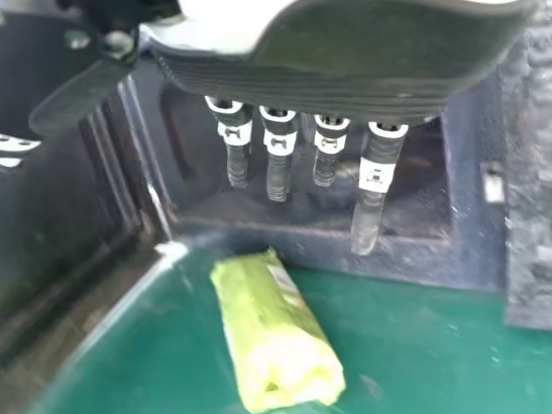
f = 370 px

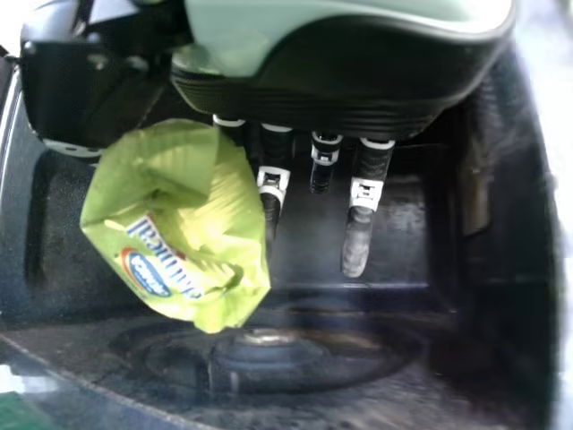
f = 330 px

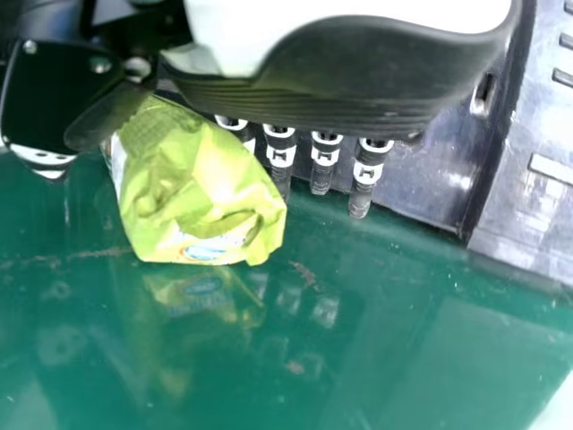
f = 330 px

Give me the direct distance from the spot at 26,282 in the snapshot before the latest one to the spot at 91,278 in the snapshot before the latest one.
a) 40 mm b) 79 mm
b

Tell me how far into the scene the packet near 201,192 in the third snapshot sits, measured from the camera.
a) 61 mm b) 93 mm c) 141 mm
b

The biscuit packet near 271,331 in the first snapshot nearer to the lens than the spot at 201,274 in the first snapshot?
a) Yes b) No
a

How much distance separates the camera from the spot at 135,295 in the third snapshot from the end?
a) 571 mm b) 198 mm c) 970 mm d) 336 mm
d

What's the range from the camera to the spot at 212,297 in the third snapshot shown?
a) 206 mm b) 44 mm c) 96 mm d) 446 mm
c

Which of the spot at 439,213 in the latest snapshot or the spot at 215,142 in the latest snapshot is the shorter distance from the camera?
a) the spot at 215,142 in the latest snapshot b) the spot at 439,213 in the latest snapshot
a

